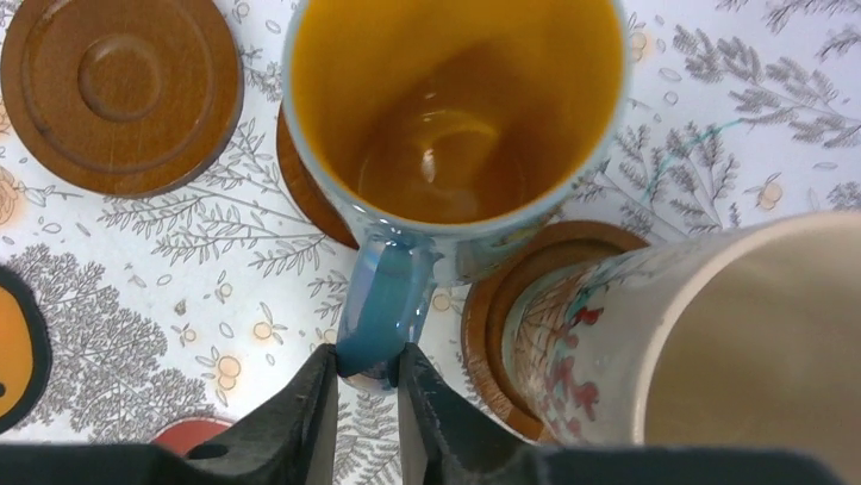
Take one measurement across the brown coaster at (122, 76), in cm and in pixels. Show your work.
Real size ~ 10.8 cm
Opposite edges: (4, 98), (241, 98)
Size in the image = 241 - 4 = 237 px
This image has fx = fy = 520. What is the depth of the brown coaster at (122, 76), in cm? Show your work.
Distance from the camera = focal length * real size / size in the image = 520 * 10.8 / 237 = 23.7 cm
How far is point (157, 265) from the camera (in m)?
0.25
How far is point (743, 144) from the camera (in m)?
0.25
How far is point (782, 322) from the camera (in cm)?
15.1
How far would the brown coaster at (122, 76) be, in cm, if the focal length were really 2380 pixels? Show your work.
Distance from the camera = focal length * real size / size in the image = 2380 * 10.8 / 237 = 108.5 cm
